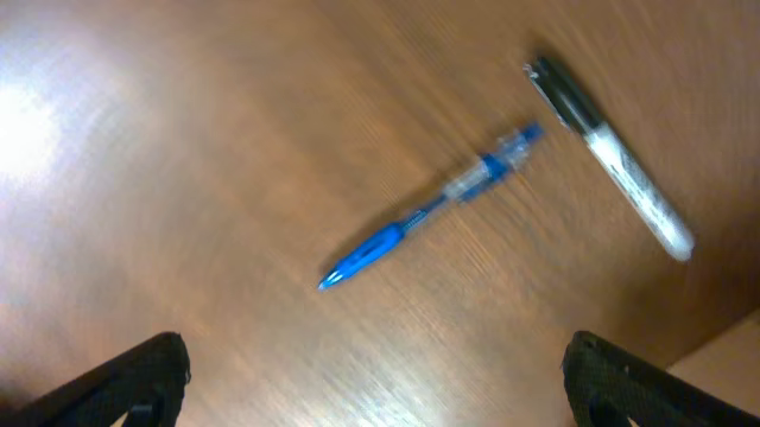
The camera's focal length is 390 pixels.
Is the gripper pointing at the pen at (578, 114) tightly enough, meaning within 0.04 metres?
No
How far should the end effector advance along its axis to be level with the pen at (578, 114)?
Around 4.8 inches to go.
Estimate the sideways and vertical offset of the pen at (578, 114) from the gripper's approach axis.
It's 3.9 inches to the right and 1.3 inches up in the gripper's frame.
